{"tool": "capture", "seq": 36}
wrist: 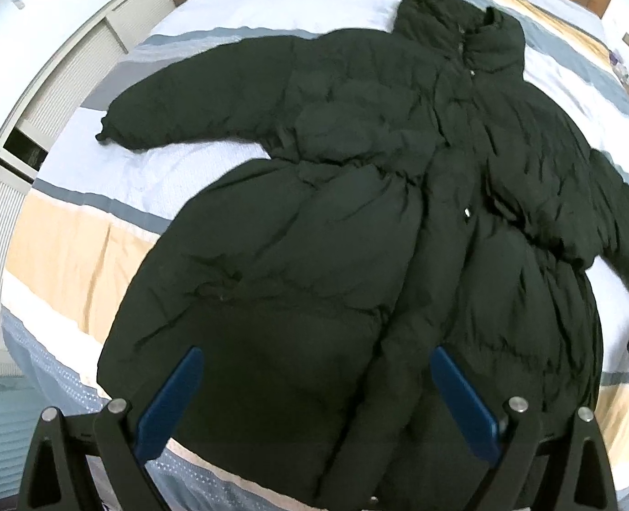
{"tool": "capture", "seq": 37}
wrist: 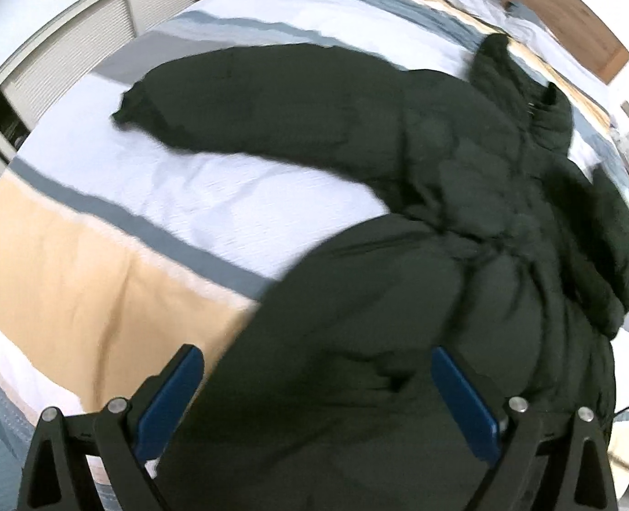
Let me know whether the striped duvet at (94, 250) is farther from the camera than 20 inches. Nope
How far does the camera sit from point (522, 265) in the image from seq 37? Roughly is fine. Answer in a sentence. Along the camera's viewing axis, point (522, 265) in the image from seq 37 is 9 inches out.
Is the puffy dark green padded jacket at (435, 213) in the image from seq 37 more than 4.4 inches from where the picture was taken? Yep
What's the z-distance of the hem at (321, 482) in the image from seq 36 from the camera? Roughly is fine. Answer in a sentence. From where the picture was taken, the hem at (321, 482) in the image from seq 36 is about 7 inches away.
